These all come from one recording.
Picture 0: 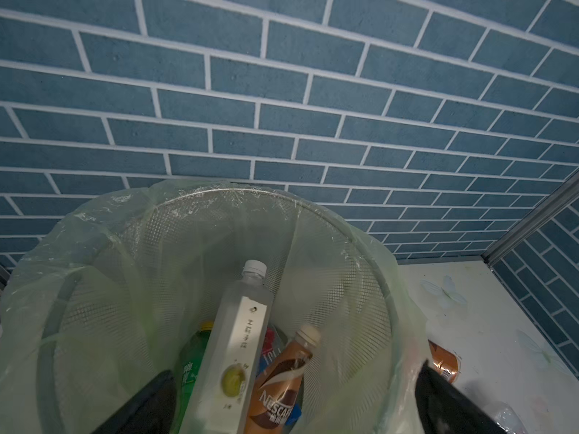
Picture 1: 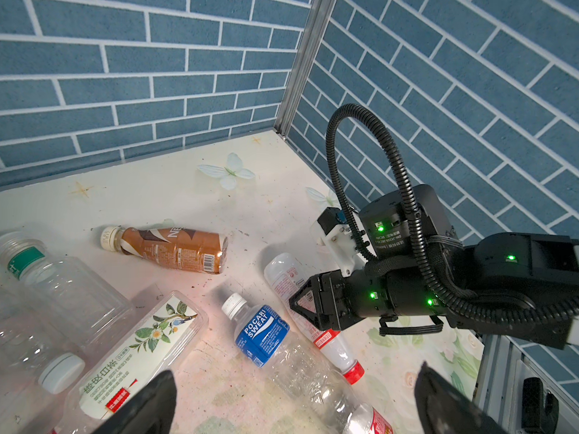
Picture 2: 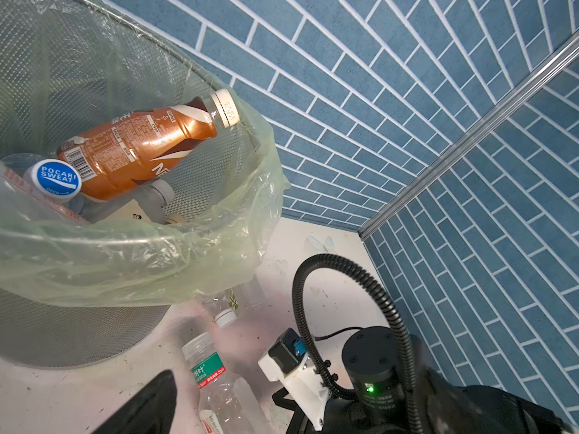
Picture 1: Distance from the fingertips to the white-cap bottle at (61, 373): 11 inches.
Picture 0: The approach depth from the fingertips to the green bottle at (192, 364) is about 7 inches.
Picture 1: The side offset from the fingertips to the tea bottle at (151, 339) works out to 6 inches to the left.
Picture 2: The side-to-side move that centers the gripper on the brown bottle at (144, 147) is 5 inches to the left.
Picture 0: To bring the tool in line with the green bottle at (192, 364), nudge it left.
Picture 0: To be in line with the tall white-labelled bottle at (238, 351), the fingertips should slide 2 inches to the left.
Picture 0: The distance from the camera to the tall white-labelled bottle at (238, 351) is 9 inches.
